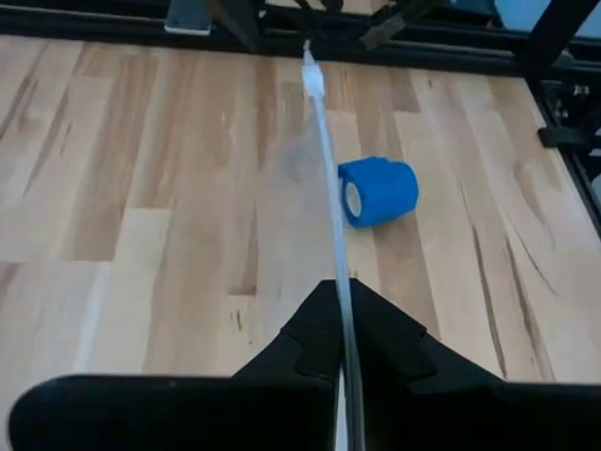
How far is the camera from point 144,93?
1.399ft

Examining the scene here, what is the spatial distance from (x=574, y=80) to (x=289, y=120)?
379mm

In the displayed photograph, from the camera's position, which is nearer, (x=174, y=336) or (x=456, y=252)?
(x=174, y=336)

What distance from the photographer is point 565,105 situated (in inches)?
22.61

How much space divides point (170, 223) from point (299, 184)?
12.4 cm

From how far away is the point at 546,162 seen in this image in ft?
1.463

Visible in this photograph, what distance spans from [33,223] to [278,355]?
347mm

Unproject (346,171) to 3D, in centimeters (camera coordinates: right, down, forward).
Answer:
(3.9, -4.6, 34.8)

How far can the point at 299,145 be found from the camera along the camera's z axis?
16.32 inches

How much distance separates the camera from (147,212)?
351 millimetres

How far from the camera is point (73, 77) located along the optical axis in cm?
42.5

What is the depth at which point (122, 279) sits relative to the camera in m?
0.316

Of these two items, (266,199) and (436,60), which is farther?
(436,60)

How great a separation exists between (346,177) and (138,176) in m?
0.190

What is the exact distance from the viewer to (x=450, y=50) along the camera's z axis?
1.655 ft

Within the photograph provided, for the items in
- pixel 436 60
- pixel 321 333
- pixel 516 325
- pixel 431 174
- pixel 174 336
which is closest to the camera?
pixel 321 333

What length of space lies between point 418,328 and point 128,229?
1.031ft

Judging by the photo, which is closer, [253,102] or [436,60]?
[253,102]

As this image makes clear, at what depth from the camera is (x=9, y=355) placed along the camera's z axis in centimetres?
27.7

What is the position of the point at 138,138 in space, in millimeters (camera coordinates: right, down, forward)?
(-159, -85, 393)

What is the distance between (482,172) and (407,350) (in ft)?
1.336

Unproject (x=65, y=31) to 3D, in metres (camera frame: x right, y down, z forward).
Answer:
(-0.266, -0.219, 0.450)

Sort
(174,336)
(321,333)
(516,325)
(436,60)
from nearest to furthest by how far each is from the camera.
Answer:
(321,333)
(174,336)
(516,325)
(436,60)
